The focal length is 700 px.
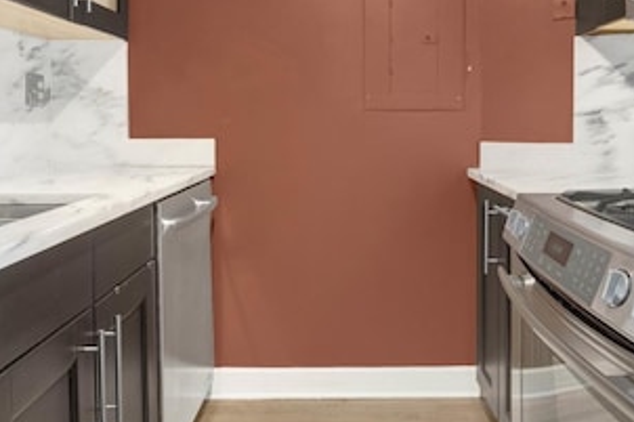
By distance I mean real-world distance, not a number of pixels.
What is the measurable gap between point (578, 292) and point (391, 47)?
63.6 inches

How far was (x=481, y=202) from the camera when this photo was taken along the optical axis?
2423mm

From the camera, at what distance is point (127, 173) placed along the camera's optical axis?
8.33 ft

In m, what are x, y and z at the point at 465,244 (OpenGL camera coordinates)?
(0.57, -0.12, -2.66)

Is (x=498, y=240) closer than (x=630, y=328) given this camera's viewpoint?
No

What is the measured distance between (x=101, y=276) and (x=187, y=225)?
0.71 m

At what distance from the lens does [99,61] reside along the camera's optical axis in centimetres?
270

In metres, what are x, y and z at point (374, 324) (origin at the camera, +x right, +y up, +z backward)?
(0.23, -0.43, -2.74)

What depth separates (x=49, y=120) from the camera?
274 cm

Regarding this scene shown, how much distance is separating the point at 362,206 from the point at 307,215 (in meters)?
0.21

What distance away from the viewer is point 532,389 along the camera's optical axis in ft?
5.19

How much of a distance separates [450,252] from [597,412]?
152 centimetres

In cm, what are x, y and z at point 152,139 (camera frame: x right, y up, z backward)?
(-61, 28, -271)

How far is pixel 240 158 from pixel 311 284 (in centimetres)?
55

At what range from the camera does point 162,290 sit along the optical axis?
6.76ft

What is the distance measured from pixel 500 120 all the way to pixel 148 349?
1426 millimetres

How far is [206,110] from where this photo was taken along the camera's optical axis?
8.78 feet

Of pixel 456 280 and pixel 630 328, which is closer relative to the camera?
pixel 630 328

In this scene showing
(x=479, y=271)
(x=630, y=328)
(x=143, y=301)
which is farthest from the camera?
(x=479, y=271)

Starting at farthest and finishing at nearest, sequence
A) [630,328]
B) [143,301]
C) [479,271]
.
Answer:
[479,271], [143,301], [630,328]

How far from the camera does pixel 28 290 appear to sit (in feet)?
3.99

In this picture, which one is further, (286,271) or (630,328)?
(286,271)

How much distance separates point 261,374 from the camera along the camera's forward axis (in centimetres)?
279
